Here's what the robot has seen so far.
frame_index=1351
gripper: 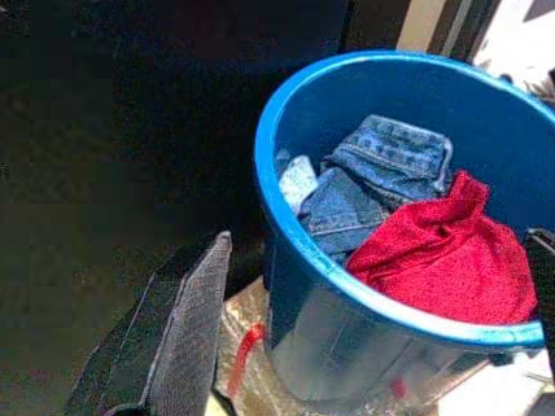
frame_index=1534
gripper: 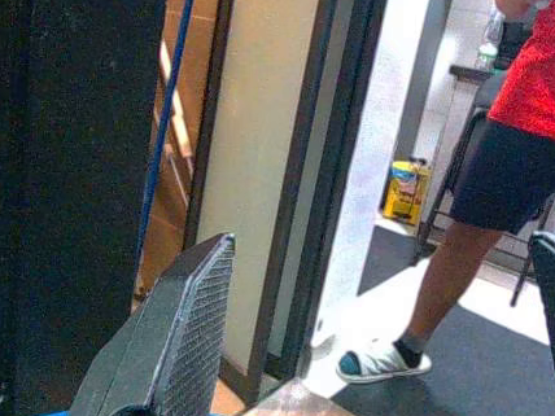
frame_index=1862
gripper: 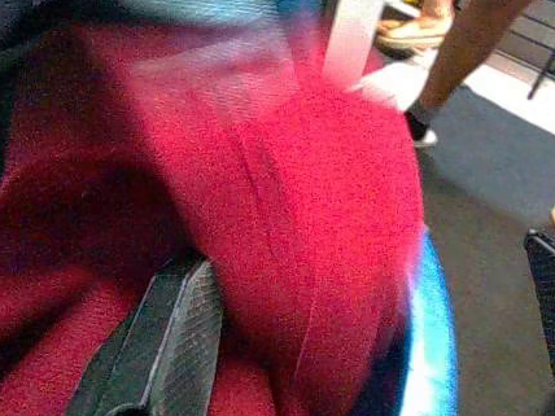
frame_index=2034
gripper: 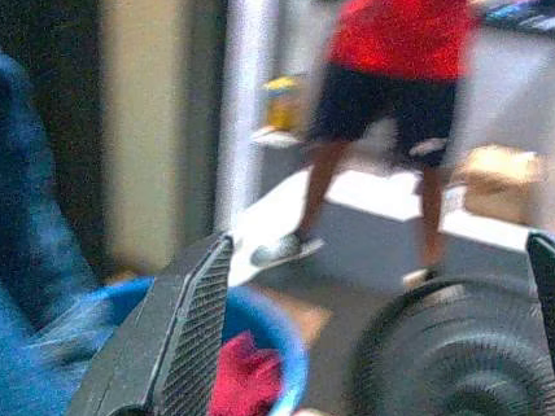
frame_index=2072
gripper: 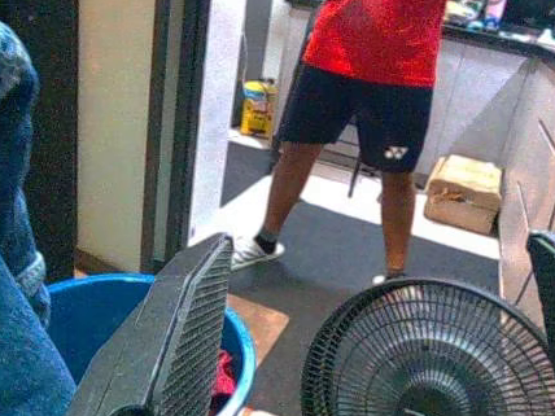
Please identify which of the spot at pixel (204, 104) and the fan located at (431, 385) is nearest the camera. The fan located at (431, 385)
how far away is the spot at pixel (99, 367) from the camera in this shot 0.077 m
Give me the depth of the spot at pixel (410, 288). 0.587 m
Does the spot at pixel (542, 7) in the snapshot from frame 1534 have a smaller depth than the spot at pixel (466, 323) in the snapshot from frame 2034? Nope
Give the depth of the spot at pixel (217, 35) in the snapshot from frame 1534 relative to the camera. 1.135 m
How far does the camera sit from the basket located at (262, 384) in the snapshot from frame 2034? 0.566 m
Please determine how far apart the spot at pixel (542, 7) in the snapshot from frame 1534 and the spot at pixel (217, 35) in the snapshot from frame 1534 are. 0.669 m
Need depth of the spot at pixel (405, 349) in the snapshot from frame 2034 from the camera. 0.604 m
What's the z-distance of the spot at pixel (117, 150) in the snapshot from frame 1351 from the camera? 0.360 m
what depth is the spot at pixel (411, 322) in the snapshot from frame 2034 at 0.595 m
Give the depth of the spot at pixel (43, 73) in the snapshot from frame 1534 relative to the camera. 0.293 m
